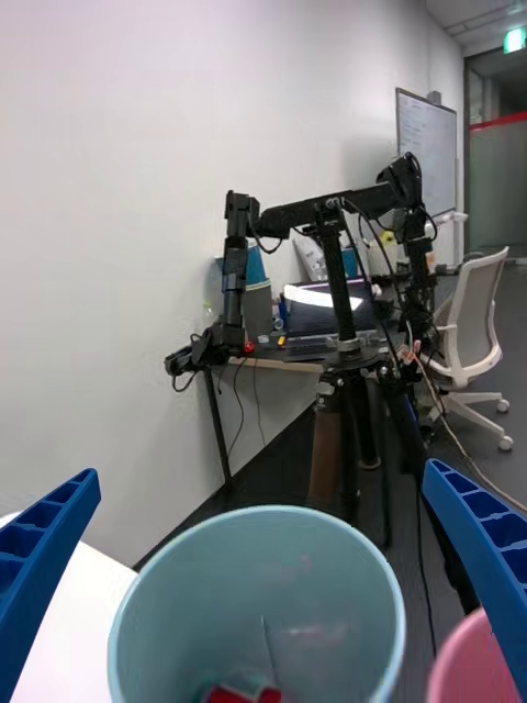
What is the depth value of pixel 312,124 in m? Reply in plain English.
Its depth is about 2.51 m.
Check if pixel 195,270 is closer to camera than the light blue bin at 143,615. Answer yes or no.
No.
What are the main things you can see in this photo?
Robot arm, tripod stand, office chair, desk, whiteboard, round containers, gripper fingers
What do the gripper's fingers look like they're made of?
Blue plastic
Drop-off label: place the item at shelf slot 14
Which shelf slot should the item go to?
Slot 14
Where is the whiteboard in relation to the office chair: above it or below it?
The whiteboard is on the wall above the office chair.
